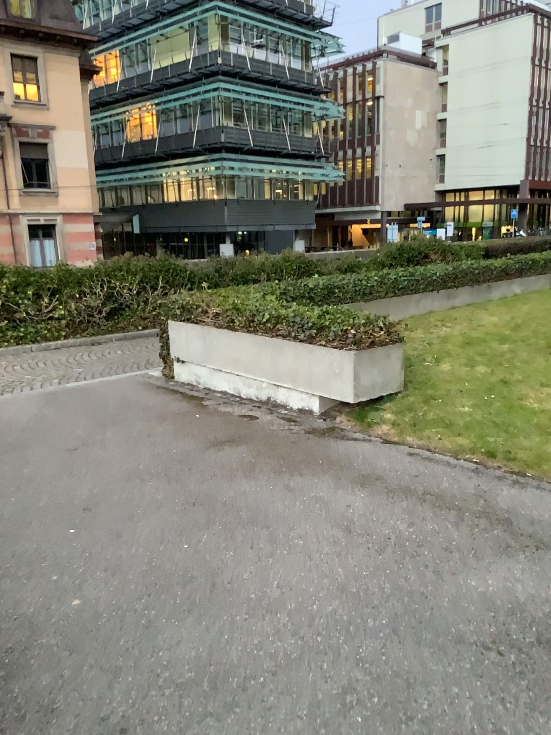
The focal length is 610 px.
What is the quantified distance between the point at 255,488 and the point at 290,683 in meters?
1.62

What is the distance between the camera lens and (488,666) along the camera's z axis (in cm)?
204

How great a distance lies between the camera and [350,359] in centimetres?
494

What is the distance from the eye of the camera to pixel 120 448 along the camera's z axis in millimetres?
4441

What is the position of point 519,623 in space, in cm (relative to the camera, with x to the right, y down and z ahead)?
(91, 98, 226)

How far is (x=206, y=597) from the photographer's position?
250 centimetres

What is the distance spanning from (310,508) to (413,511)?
544 millimetres

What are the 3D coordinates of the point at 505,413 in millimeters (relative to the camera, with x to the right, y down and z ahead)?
(1690, 395, 4461)

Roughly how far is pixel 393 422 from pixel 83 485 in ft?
7.47

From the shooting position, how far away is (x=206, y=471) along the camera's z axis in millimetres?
3904

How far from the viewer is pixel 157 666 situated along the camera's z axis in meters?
2.11

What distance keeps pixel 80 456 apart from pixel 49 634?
2089 mm

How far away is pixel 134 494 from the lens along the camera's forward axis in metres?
3.60

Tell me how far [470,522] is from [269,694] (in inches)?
58.1

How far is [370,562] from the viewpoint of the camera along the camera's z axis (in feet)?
8.87

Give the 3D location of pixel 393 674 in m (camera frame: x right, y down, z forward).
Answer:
(0.39, 1.05, 2.02)

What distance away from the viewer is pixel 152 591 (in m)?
2.56

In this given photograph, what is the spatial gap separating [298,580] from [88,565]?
3.21ft
